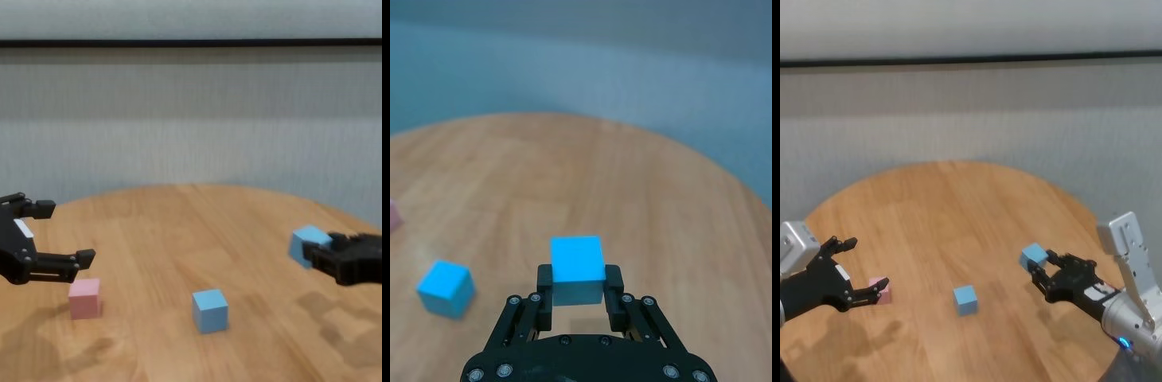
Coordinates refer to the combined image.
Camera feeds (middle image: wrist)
quick q: the held block seen at (x=578, y=270) under 31 cm from the cam? Return a boolean.
true
is point (x=720, y=275) nearer to camera compared to point (x=581, y=296)
Return a boolean.
false
For this photo, is point (x=750, y=298) or point (x=433, y=168) closer to the camera? Tell me briefly.
Of point (x=750, y=298) and point (x=433, y=168), the one in front from the camera's view is point (x=750, y=298).
How much more remote from the camera is point (x=651, y=39) than point (x=624, y=324)? Tell me briefly.
Relative to point (x=624, y=324), point (x=651, y=39) is further back by 31.1 cm.
